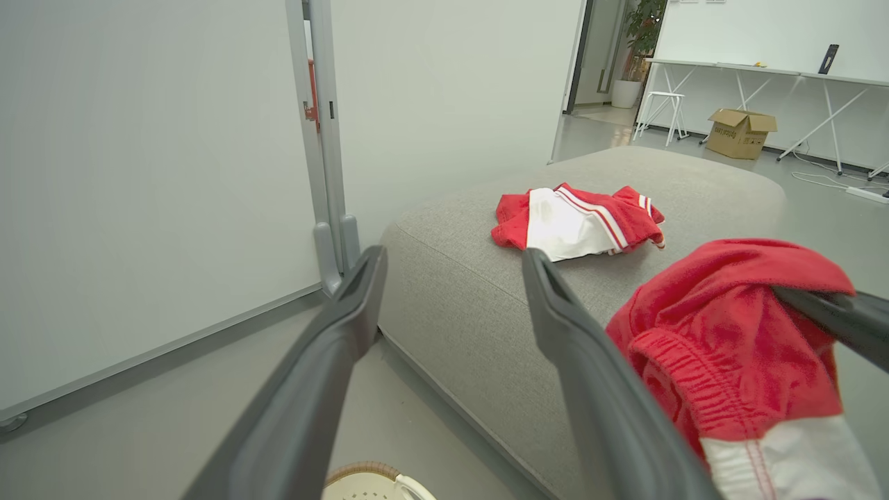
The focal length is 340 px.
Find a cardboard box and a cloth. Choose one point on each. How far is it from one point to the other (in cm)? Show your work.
Cardboard box: pixel (742, 127), depth ≈ 250.4 cm
Cloth: pixel (566, 221), depth ≈ 47.3 cm
Offset in the image plane ≈ 224.2 cm
Depth offset = 250.4 − 47.3 = 203.1 cm
Distance = √(offset in the image plane² + depth offset²) = √(224.2² + 203.1²) = 302.5 cm
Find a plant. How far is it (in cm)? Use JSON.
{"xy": [643, 18], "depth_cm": 407.7}
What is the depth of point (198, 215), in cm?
61.3
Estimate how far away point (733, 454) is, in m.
0.121
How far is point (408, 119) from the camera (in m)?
0.859
